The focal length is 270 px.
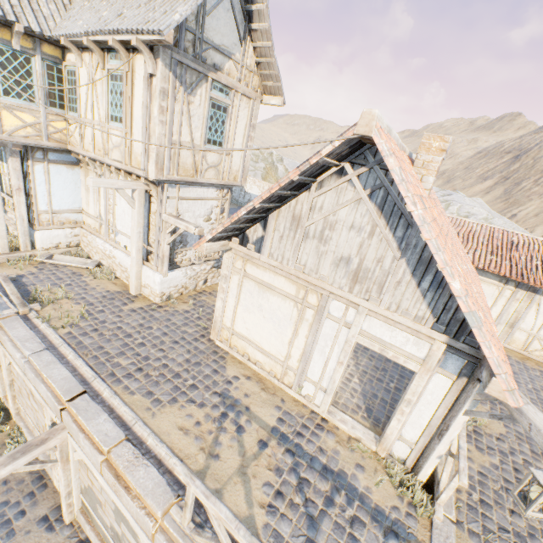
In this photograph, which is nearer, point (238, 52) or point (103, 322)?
point (103, 322)

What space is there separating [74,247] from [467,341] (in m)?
13.1

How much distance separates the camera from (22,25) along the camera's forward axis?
23.4 ft

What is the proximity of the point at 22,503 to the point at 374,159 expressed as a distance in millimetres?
10625

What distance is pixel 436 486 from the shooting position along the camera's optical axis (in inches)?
204

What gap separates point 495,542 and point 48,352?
9.49 metres

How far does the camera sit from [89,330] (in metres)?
7.27

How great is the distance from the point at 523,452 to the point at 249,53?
527 inches

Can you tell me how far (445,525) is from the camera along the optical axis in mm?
4727

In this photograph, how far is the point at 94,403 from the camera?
5.29m

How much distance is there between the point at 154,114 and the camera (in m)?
6.86

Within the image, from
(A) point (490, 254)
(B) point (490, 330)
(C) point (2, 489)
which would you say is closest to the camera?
(B) point (490, 330)

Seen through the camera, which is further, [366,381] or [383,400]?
[366,381]

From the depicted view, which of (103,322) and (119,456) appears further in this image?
(103,322)

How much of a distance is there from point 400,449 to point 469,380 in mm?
2138

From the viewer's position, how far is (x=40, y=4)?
7.74 metres

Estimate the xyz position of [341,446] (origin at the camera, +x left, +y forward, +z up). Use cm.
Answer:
(-148, 575, -371)

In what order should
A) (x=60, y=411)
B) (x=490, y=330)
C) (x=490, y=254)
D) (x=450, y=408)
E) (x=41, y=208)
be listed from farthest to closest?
(x=490, y=254) > (x=41, y=208) > (x=60, y=411) > (x=450, y=408) > (x=490, y=330)

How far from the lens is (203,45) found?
7223mm

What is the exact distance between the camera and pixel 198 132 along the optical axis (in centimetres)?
800

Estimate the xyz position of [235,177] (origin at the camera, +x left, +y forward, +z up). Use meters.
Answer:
(1.33, 10.02, 3.46)

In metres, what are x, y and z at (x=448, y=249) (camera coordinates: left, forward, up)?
(-2.84, 4.35, 0.35)

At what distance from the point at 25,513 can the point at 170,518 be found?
16.6 feet
